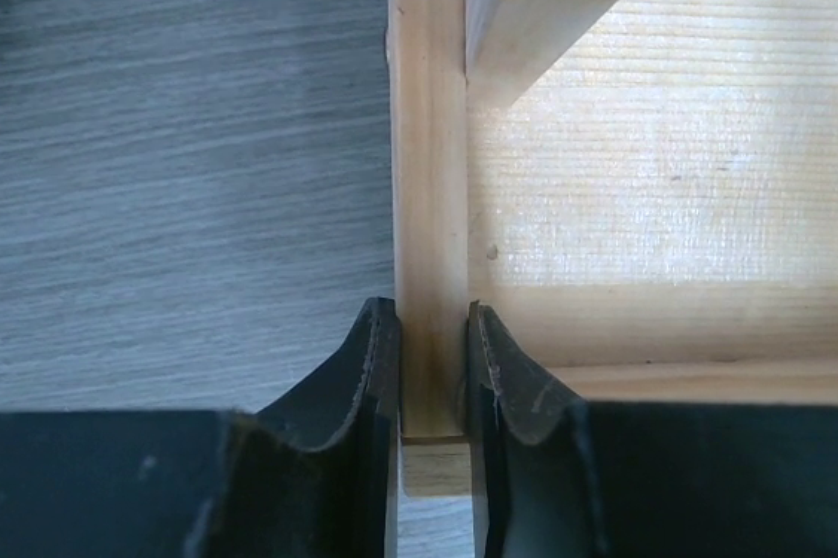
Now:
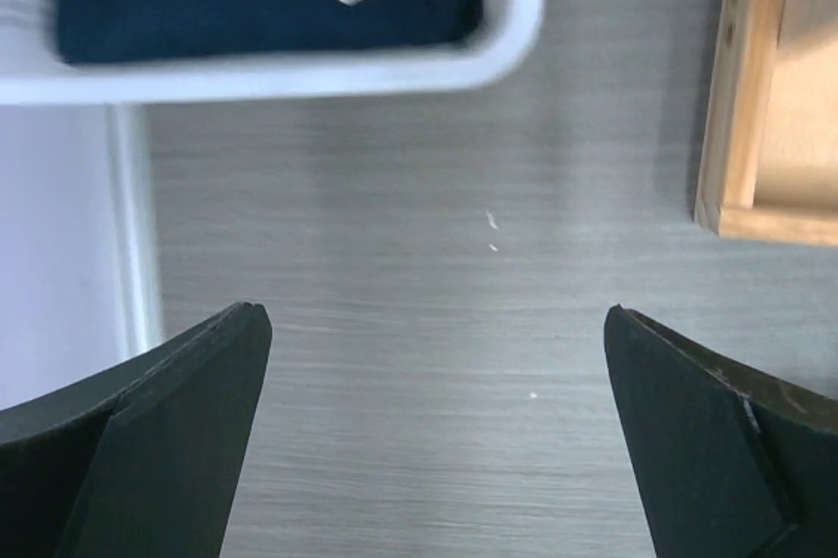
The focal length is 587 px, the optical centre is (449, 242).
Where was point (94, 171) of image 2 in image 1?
out of view
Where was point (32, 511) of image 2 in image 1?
on the gripper
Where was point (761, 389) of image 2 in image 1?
on the gripper
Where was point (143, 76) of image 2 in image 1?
out of view
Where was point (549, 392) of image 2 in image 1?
out of view
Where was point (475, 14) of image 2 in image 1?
out of view
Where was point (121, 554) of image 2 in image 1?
on the gripper
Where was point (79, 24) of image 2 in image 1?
out of view
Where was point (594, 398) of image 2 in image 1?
out of view
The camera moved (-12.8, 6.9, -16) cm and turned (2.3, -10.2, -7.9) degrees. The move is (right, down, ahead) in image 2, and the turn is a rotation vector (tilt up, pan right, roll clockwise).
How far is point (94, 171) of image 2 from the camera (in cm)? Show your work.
Match in image 1: out of view, so can't triangulate
Depth by eye ~ 42.9 cm
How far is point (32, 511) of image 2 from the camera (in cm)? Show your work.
Match in image 1: it moves with the camera, so can't triangulate
Depth by eye ~ 6.3 cm
